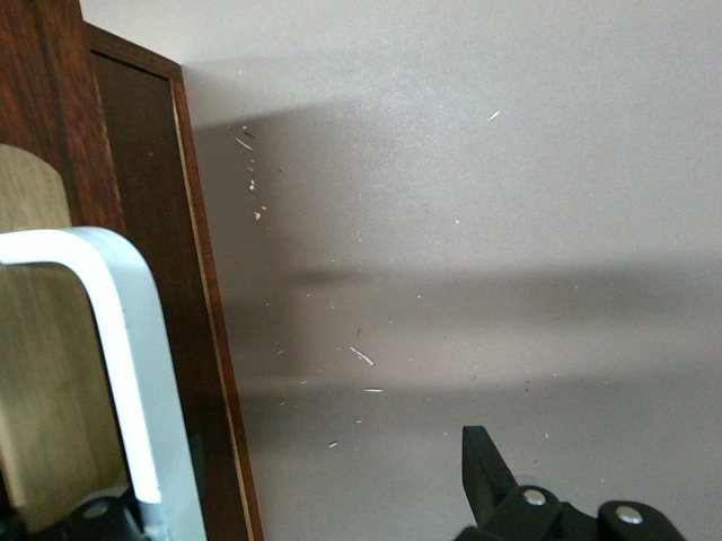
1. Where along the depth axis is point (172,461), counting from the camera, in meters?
0.109 meters
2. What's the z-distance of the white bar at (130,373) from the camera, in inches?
3.9 inches
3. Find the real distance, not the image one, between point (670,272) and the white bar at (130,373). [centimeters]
23.6 centimeters
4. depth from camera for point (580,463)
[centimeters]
24.3 centimeters
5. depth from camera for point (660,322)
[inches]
8.6 inches
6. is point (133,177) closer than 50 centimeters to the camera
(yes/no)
Yes
